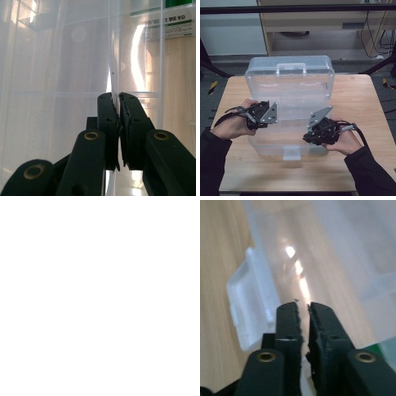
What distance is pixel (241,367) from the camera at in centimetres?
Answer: Its depth is about 23 cm.
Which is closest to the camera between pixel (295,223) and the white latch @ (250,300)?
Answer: The white latch @ (250,300) is nearer the lens.
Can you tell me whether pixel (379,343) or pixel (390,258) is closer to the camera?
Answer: That would be pixel (379,343).
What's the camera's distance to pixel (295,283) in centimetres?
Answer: It's roughly 27 cm from the lens.
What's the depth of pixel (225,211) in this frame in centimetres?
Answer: It's 32 cm away.
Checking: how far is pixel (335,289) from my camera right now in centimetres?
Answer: Somewhere near 27 cm.
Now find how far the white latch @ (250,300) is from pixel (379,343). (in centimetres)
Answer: Roughly 15 cm in a straight line.
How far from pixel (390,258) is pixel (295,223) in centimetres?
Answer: Estimated: 13 cm.
